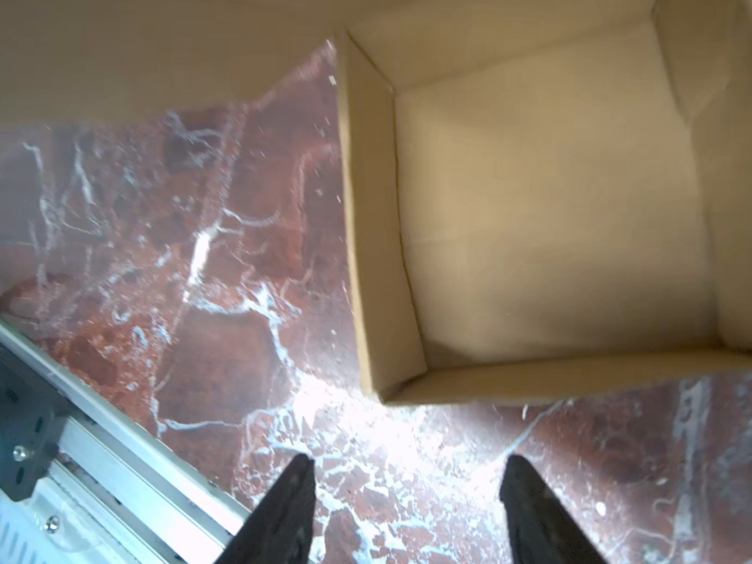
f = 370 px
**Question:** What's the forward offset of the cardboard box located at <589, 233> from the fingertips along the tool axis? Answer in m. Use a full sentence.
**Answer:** To be level with the cardboard box located at <589, 233>, the gripper must still advance 0.102 m.

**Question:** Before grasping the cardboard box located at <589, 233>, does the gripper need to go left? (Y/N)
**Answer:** N

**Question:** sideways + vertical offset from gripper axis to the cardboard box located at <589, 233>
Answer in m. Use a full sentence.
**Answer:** The in-plane displacement from the gripper axis to the cardboard box located at <589, 233> amounts to 0.087 m to the right and 0.020 m up.

